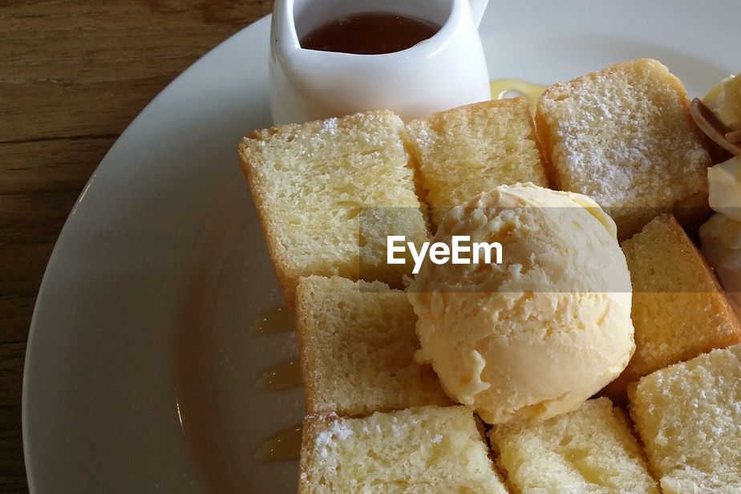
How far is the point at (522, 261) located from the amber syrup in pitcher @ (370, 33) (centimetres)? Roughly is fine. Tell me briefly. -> Somewhere around 9 cm.
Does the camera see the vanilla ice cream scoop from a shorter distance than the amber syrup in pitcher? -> Yes.
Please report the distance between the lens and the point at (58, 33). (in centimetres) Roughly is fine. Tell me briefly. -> About 37 cm.
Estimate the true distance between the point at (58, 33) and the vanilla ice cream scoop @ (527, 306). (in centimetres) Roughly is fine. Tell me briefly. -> Straight line: 20 cm.
